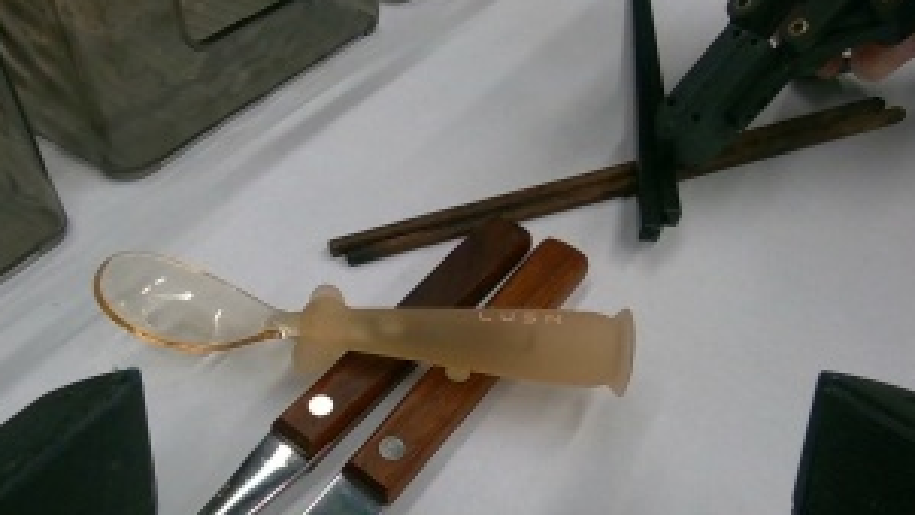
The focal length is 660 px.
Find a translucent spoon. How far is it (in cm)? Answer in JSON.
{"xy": [171, 304], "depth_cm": 16.4}
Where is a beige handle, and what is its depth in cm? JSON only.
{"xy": [558, 346], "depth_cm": 15.0}
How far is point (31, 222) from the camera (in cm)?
18.3
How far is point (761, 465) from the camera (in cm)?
16.2
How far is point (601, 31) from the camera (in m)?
0.31
